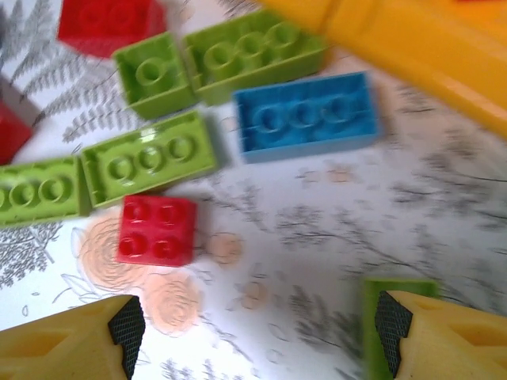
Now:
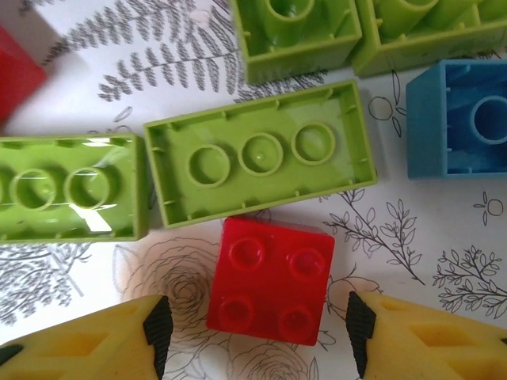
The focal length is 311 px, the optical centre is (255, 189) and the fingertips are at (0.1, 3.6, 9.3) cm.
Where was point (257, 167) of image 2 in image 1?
[149, 165]
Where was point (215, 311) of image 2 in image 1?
[120, 250]
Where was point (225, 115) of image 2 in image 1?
[127, 139]
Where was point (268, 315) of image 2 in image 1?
[150, 248]
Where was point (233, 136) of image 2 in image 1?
[133, 150]
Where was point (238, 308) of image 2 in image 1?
[131, 245]
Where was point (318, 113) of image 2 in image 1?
[181, 131]
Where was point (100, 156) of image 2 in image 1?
[58, 171]
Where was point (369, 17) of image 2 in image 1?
[192, 74]
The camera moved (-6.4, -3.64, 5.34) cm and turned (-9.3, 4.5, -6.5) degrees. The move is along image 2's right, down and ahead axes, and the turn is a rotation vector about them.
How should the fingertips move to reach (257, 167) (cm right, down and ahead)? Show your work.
In image 1: (149, 165)
Lens distortion: small
Corrected for the turn = (149, 165) rotated by (9.3, -4.5, 6.5) degrees = (124, 97)
Disparity in x = 124 − 257 = -133 px
Pixels from centre = 124 − 255 = -131 px
Depth = (focal length × move right − pixels from centre × move ahead) ÷ disparity = (311 × (-6.4) − (-131) × 5.34) ÷ (-133) = (-1990.4 − (-699.54)) ÷ (-133) = -1290.86 ÷ (-133) = 9.7 cm
Right of the camera = (x − centre x) × depth ÷ focal length = (257 − 255) × 9.7 ÷ 311 = 0.1 cm
Down from the camera = (y − centre y) × depth ÷ focal length = (167 − 189) × 9.7 ÷ 311 = -0.7 cm
From the fingertips = (right, down, depth) − fingertips = (0.1, -0.7, 9.7) − (0.1, 3.6, 9.3) = (0.0, -4.3, 0.4) cm
Would closing now pinch that exact spot? no
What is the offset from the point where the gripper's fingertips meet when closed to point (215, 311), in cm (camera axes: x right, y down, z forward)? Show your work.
In image 1: (120, 250)
Lens distortion: small
Corrected for the turn = (120, 250) rotated by (9.3, -4.5, 6.5) degrees = (89, 183)
Disparity in y = 183 − 311 = -128 px
Pixels from centre = 183 − 189 = -6 px
Depth = (focal length × move down − pixels from centre × move ahead) ÷ disparity = (311 × (-3.64) − (-6) × 5.34) ÷ (-128) = (-1132.04 − (-32.04)) ÷ (-128) = -1100 ÷ (-128) = 8.6 cm
Right of the camera = (x − centre x) × depth ÷ focal length = (215 − 255) × 8.6 ÷ 311 = -1.1 cm
Down from the camera = (y − centre y) × depth ÷ focal length = (311 − 189) × 8.6 ÷ 311 = 3.4 cm
From the fingertips = (right, down, depth) − fingertips = (-1.1, 3.4, 8.6) − (0.1, 3.6, 9.3) = (-1.2, -0.2, -0.7) cm
Would closing now pinch that exact spot? yes
